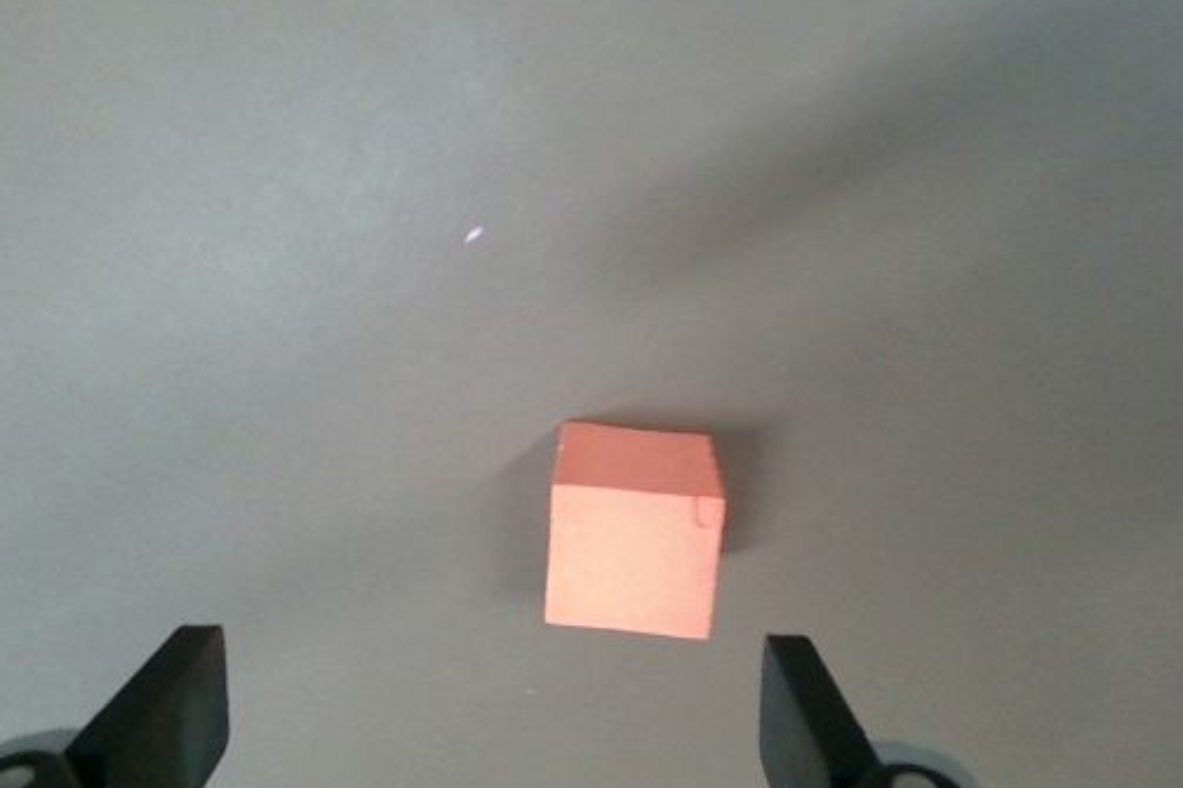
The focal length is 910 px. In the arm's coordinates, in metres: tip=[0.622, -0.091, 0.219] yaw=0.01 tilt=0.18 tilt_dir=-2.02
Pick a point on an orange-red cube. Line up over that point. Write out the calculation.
Orange-red cube: at (636, 497)
Going straight down, the gripper lands at: (570, 353)
Offset right in the image ~ 0.027 m
Offset up in the image ~ -0.038 m
Image right, in the arm's axes = (cos(yaw), sin(yaw)) = (cos(0.01), sin(0.01)) = (1.000, 0.010)
Image up, in the arm's axes = (-sin(yaw), cos(yaw)) = (-0.010, 1.000)
Move = offset right * image right + offset up * image up = 0.027 * (1.000, 0.010) + (-0.038) * (-0.010, 1.000) = (0.027, -0.038) m
Target = tip + move = (0.622, -0.091) + (0.027, -0.038) = (0.649, -0.129) m
Length of the move = sqrt(0.027**2 + (-0.038)**2) = 0.047 m
Already lined up (within 0.02 m)? 0.047 >= 0.02, so no
